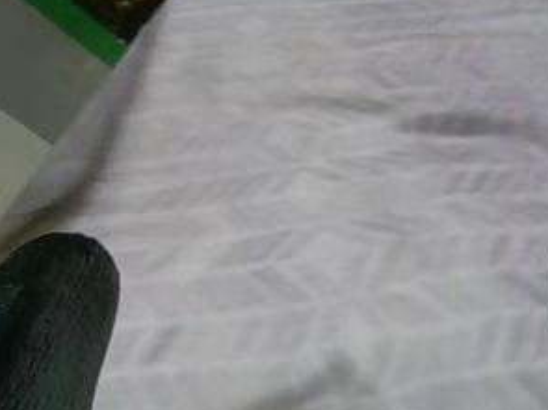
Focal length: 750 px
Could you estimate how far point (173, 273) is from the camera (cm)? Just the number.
46.7
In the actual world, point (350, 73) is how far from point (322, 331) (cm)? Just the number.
29.0
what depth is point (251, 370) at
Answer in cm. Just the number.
40.4
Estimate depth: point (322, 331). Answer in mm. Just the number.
420
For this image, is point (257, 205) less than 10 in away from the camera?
No
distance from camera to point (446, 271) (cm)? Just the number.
44.8
